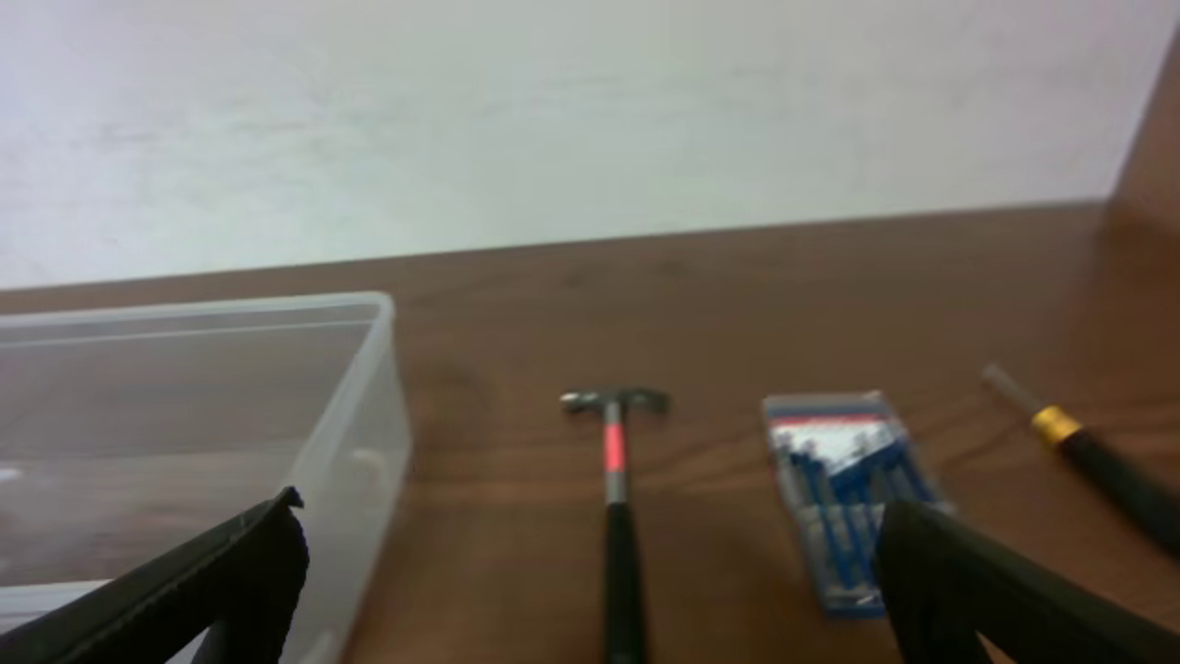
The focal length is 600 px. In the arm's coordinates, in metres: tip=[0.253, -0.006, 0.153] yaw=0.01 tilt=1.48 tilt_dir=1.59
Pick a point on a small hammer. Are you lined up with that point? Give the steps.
Small hammer: pixel (616, 508)
Spot straight below the gripper: below the image
Error right in the image ≈ 0.000 m
Error up in the image ≈ 0.160 m
Image right, in the arm's axes = (cos(yaw), sin(yaw)) = (cos(0.01), sin(0.01)) = (1.000, 0.010)
Image up, in the arm's axes = (-sin(yaw), cos(yaw)) = (-0.010, 1.000)
Move = error right × image right + error up × image up = 0.000 × (1.000, 0.010) + 0.160 × (-0.010, 1.000) = (-0.002, 0.160) m
New position = tip + move = (0.253, -0.006) + (-0.002, 0.160) = (0.251, 0.154) m
Length of the move = √((-0.002)² + 0.160²) = 0.160 m
Lined up (within 0.02 m)? 0.160 ≥ 0.02, so no
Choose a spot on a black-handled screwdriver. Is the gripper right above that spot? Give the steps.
Black-handled screwdriver: pixel (1090, 452)
Spot straight below the gripper: below the image
Error right in the image ≈ 0.247 m
Error up in the image ≈ 0.172 m
Image right, in the arm's axes = (cos(yaw), sin(yaw)) = (cos(0.01), sin(0.01)) = (1.000, 0.010)
Image up, in the arm's axes = (-sin(yaw), cos(yaw)) = (-0.010, 1.000)
Move = error right × image right + error up × image up = 0.247 × (1.000, 0.010) + 0.172 × (-0.010, 1.000) = (0.245, 0.174) m
New position = tip + move = (0.253, -0.006) + (0.245, 0.174) = (0.498, 0.168) m
Length of the move = √(0.245² + 0.174²) = 0.301 m
Lined up (within 0.02 m)? 0.301 ≥ 0.02, so no
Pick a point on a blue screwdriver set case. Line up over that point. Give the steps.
Blue screwdriver set case: pixel (843, 484)
Spot straight below the gripper: below the image
Error right in the image ≈ 0.120 m
Error up in the image ≈ 0.167 m
Image right, in the arm's axes = (cos(yaw), sin(yaw)) = (cos(0.01), sin(0.01)) = (1.000, 0.010)
Image up, in the arm's axes = (-sin(yaw), cos(yaw)) = (-0.010, 1.000)
Move = error right × image right + error up × image up = 0.120 × (1.000, 0.010) + 0.167 × (-0.010, 1.000) = (0.118, 0.168) m
New position = tip + move = (0.253, -0.006) + (0.118, 0.168) = (0.371, 0.162) m
Length of the move = √(0.118² + 0.168²) = 0.205 m
Lined up before the move (within 0.02 m)? 0.205 ≥ 0.02, so no
